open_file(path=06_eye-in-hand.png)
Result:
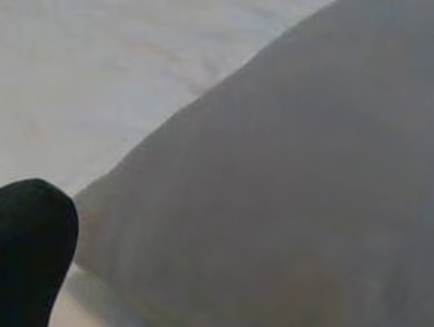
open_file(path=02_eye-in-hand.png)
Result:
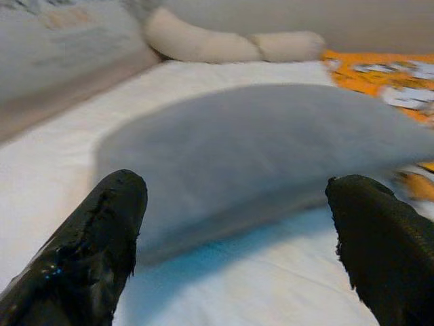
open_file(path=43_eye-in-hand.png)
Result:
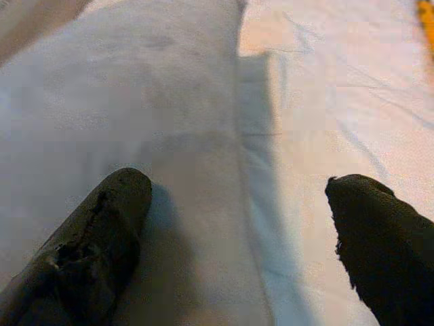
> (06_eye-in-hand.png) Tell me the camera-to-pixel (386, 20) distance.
around 26.0 centimetres
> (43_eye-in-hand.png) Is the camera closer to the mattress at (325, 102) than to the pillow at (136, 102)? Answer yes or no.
no
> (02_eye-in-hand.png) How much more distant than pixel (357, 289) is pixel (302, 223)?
around 26.9 centimetres
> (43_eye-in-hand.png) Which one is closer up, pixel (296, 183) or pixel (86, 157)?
pixel (86, 157)
